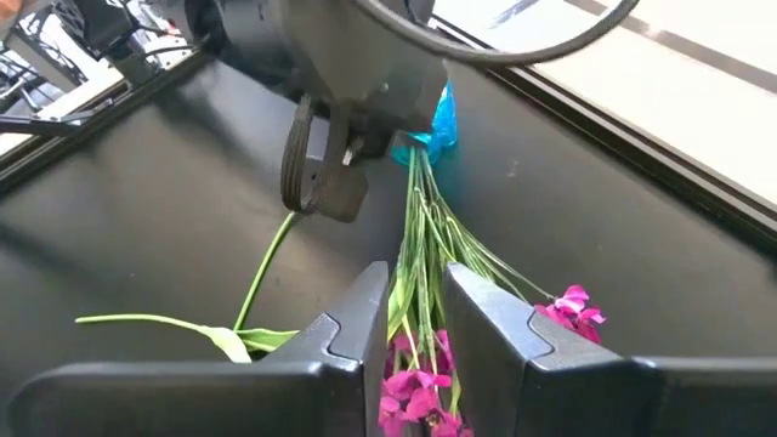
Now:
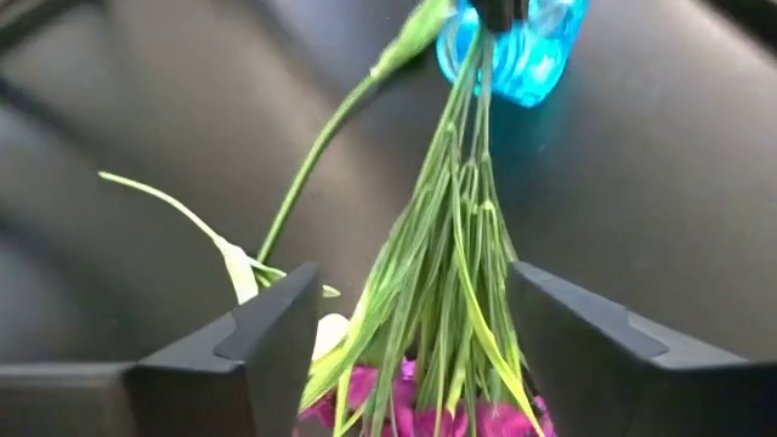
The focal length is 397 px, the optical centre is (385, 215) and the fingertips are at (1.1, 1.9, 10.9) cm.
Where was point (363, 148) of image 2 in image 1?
[310, 240]
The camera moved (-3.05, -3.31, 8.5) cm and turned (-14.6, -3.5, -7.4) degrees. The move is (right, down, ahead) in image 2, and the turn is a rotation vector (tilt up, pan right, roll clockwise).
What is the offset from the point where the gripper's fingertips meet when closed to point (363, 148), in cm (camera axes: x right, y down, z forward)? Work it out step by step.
In image 1: (310, 240)
Lens distortion: small
Without the rotation = (310, 240) rotated by (14.6, 3.5, 7.4) degrees = (338, 130)
Shift in x = 338 − 363 = -25 px
Pixels from centre = 338 − 385 = -47 px
Depth = (focal length × move right − pixels from centre × move ahead) ÷ shift = (397 × (-3.05) − (-47) × 8.5) ÷ (-25) = (-1210.85 − (-399.5)) ÷ (-25) = -811.35 ÷ (-25) = 32.5 cm
Right of the camera = (x − centre x) × depth ÷ focal length = (363 − 385) × 32.5 ÷ 397 = -1.8 cm
Down from the camera = (y − centre y) × depth ÷ focal length = (148 − 215) × 32.5 ÷ 397 = -5.5 cm
Offset = (right, down, depth) − fingertips = (-1.8, -5.5, 32.5) − (1.1, 1.9, 10.9) = (-2.9, -7.4, 21.6) cm
If I closed now, would that point be between the fingertips? no
